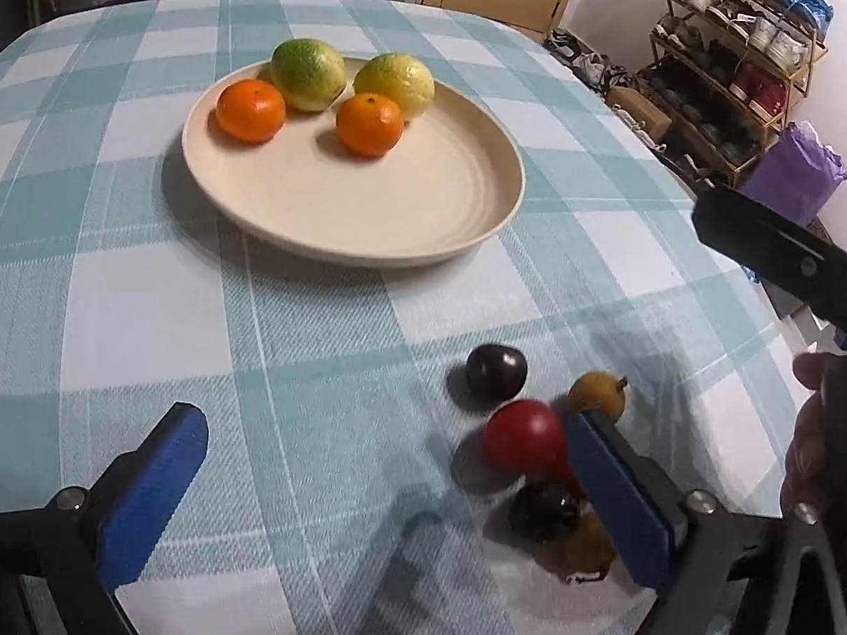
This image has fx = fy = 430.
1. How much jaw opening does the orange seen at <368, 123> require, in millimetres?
Approximately 44 mm
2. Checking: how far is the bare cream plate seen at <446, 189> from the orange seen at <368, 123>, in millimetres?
Approximately 68 mm
